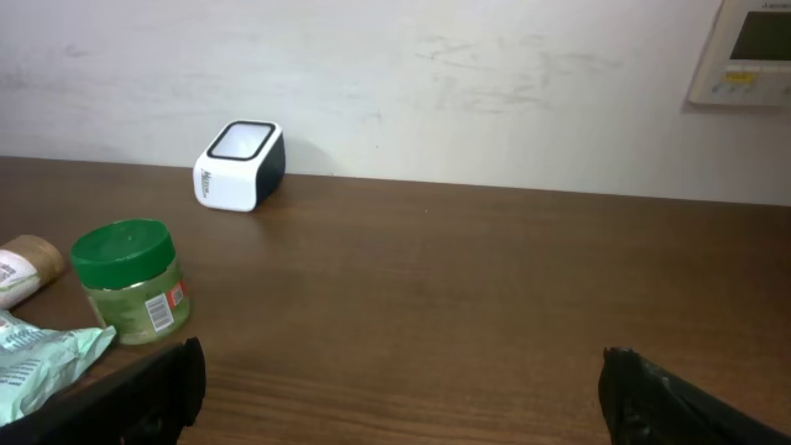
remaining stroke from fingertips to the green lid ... 183 mm.
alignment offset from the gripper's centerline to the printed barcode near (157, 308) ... Left by 187 mm, then down by 123 mm.
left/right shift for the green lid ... Left by 200 mm.
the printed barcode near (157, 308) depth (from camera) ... 315 mm.
